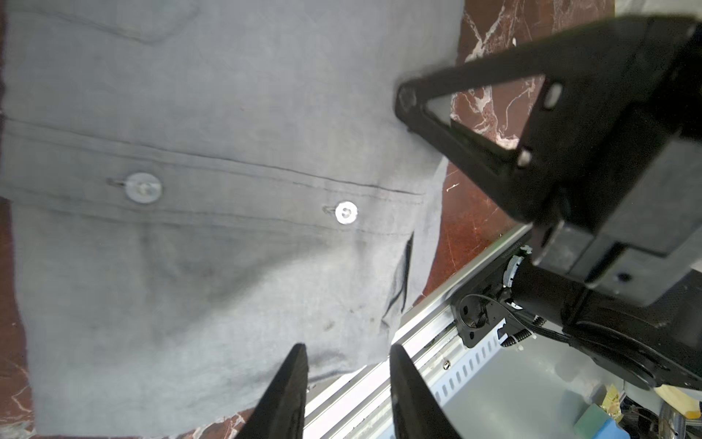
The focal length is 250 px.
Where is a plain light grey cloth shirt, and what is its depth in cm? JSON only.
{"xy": [230, 98], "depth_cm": 10.3}
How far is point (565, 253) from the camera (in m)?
0.080
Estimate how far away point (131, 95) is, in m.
0.091
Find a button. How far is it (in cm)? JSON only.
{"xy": [142, 185], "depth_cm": 9.8}
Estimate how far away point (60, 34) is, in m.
0.082
